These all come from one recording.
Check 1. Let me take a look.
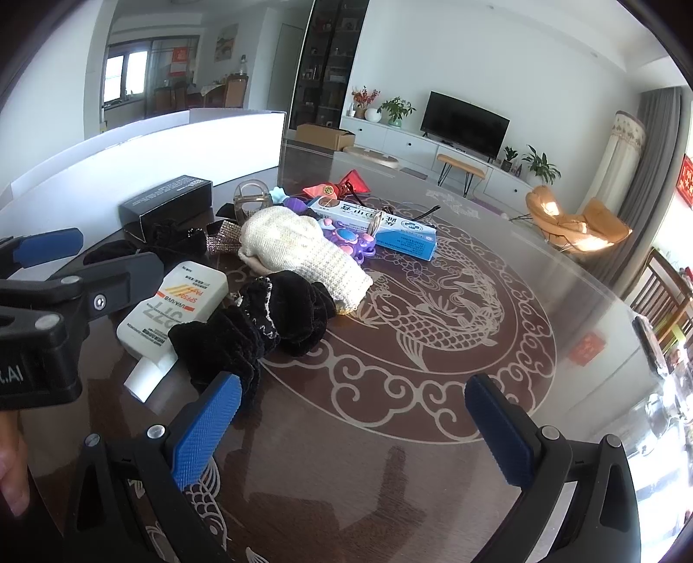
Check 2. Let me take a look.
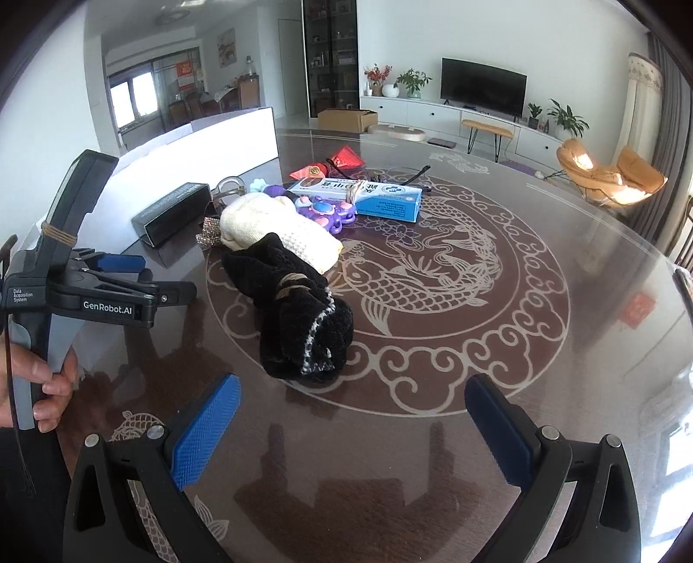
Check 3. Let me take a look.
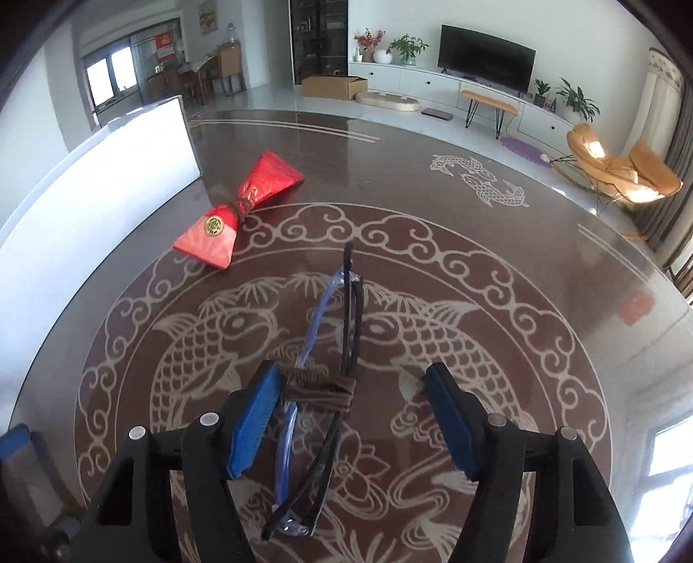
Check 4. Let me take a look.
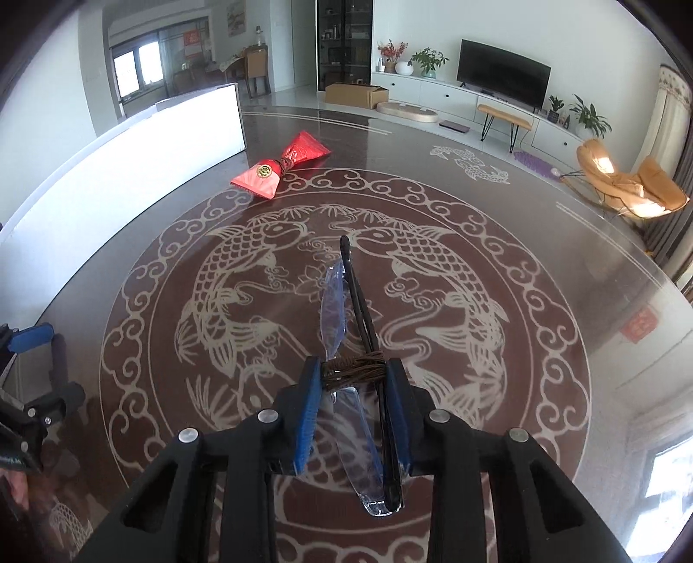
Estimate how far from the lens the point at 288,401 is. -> Around 8.2 centimetres.
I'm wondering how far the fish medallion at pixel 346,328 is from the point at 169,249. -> Best guess: 15.9 centimetres.
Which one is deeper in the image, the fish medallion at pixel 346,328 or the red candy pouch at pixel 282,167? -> I'd go with the red candy pouch.
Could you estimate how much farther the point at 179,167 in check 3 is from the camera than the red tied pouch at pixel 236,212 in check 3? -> Close to 4.2 centimetres.
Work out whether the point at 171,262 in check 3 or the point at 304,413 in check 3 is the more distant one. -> It would be the point at 171,262 in check 3.
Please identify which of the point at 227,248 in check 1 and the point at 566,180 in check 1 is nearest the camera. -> Pretty sure it's the point at 227,248 in check 1.
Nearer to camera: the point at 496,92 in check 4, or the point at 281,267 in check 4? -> The point at 281,267 in check 4 is the nearer one.
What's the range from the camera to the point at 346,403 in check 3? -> I'd say 11.4 centimetres.
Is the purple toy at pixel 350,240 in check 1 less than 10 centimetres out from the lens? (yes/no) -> No.
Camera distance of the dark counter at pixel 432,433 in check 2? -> It's 12.5 centimetres away.
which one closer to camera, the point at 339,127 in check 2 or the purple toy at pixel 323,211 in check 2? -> The purple toy at pixel 323,211 in check 2, by the look of it.
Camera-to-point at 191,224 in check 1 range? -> That's 25.0 centimetres.
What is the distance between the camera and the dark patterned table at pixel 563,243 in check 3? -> The depth is 18.6 centimetres.
